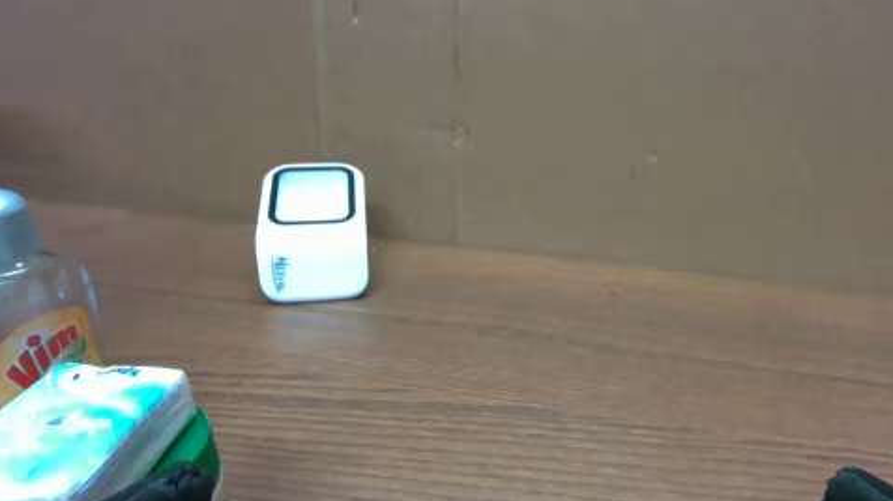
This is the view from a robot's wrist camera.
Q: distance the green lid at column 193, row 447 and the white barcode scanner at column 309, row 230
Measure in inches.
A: 11.4
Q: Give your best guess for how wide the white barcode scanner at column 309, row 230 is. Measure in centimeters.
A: 8.7
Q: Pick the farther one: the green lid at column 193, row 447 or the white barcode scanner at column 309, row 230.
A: white barcode scanner
